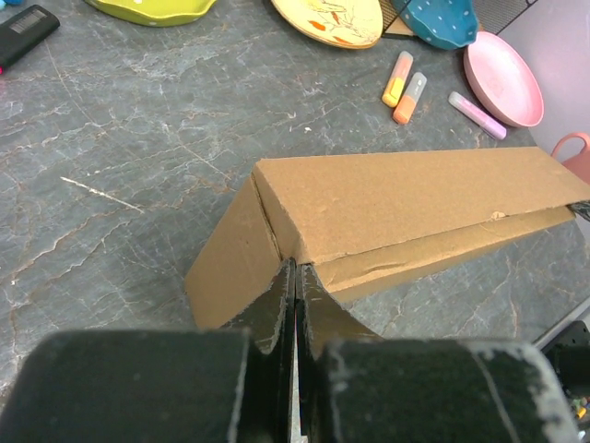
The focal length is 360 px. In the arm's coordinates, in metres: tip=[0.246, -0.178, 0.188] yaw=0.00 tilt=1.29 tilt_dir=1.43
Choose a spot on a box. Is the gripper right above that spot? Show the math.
Box: at (378, 221)
Going straight down, the gripper lands at: (232, 301)
Error right in the image ≈ 0.039 m
Error up in the image ≈ 0.025 m
Image right, in the arm's axes = (cos(yaw), sin(yaw)) = (cos(0.00), sin(0.00)) = (1.000, 0.000)
Image up, in the arm's axes = (-sin(yaw), cos(yaw)) = (0.000, 1.000)
Move = error right × image right + error up × image up = 0.039 × (1.000, 0.000) + 0.025 × (0.000, 1.000) = (0.039, 0.025) m
Target = tip + move = (0.246, -0.178) + (0.039, 0.025) = (0.285, -0.153) m
Length of the move = √(0.039² + 0.025²) = 0.046 m
Lined up (within 0.02 m)? 0.046 ≥ 0.02, so no
